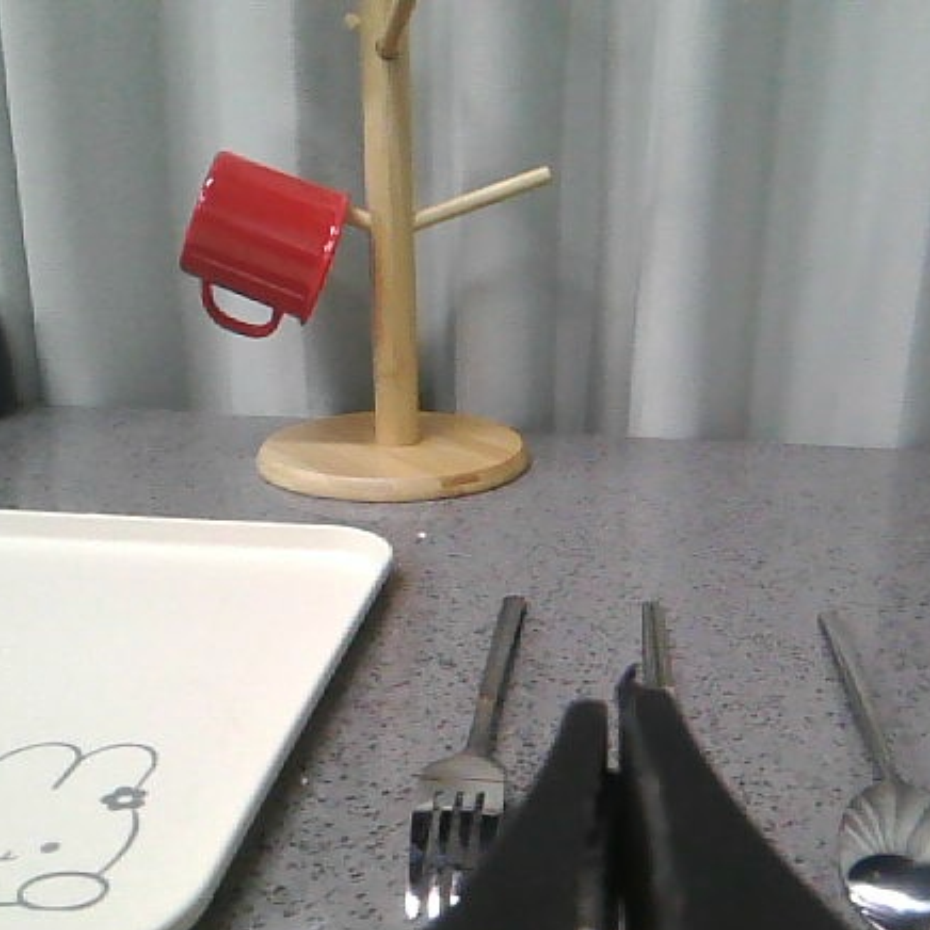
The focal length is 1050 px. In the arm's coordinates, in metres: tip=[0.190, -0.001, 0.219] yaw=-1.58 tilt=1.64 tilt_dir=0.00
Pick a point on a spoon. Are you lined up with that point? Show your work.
Spoon: at (914, 869)
Where the gripper would land, going straight down: below the image
Error right in the image ≈ 0.078 m
Error up in the image ≈ 0.132 m
Image right, in the arm's axes = (cos(yaw), sin(yaw)) = (cos(-1.58), sin(-1.58)) = (-0.009, -1.000)
Image up, in the arm's axes = (-sin(yaw), cos(yaw)) = (1.000, -0.009)
Move = error right × image right + error up × image up = 0.078 × (-0.009, -1.000) + 0.132 × (1.000, -0.009) = (0.131, -0.079) m
Target = tip + move = (0.190, -0.001) + (0.131, -0.079) = (0.321, -0.080) m
Length of the move = √(0.131² + (-0.079)²) = 0.153 m
Lined up (within 0.02 m)? 0.153 ≥ 0.02, so no
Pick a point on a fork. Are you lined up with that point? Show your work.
Fork: at (459, 809)
Where the gripper would land, going straight down: below the image
Error right in the image ≈ -0.039 m
Error up in the image ≈ 0.136 m
Image right, in the arm's axes = (cos(yaw), sin(yaw)) = (cos(-1.58), sin(-1.58)) = (-0.009, -1.000)
Image up, in the arm's axes = (-sin(yaw), cos(yaw)) = (1.000, -0.009)
Move = error right × image right + error up × image up = -0.039 × (-0.009, -1.000) + 0.136 × (1.000, -0.009) = (0.136, 0.038) m
Target = tip + move = (0.190, -0.001) + (0.136, 0.038) = (0.326, 0.037) m
Length of the move = √(0.136² + 0.038²) = 0.141 m
Lined up (within 0.02 m)? 0.141 ≥ 0.02, so no
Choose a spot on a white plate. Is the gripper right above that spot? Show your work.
White plate: at (126, 670)
Where the gripper would land, going straight down: below the image
Error right in the image ≈ -0.164 m
Error up in the image ≈ 0.220 m
Image right, in the arm's axes = (cos(yaw), sin(yaw)) = (cos(-1.58), sin(-1.58)) = (-0.009, -1.000)
Image up, in the arm's axes = (-sin(yaw), cos(yaw)) = (1.000, -0.009)
Move = error right × image right + error up × image up = -0.164 × (-0.009, -1.000) + 0.220 × (1.000, -0.009) = (0.221, 0.162) m
Target = tip + move = (0.190, -0.001) + (0.221, 0.162) = (0.411, 0.161) m
Length of the move = √(0.221² + 0.162²) = 0.274 m
Lined up (within 0.02 m)? 0.274 ≥ 0.02, so no
